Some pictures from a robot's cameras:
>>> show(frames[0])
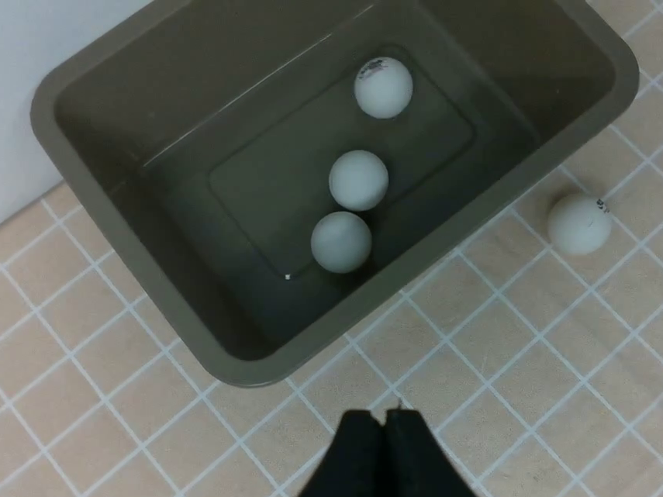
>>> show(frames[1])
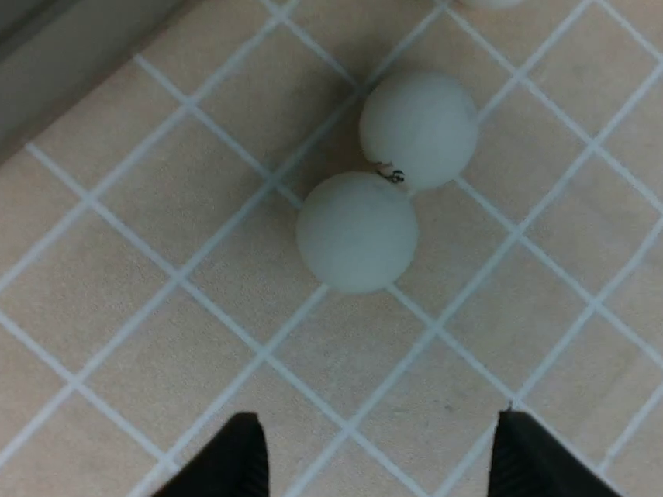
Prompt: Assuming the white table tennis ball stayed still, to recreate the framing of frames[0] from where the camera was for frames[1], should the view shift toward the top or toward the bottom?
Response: toward the bottom

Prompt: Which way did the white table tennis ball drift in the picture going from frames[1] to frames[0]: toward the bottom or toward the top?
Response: toward the top

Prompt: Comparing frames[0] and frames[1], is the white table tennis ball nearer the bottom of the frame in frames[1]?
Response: yes

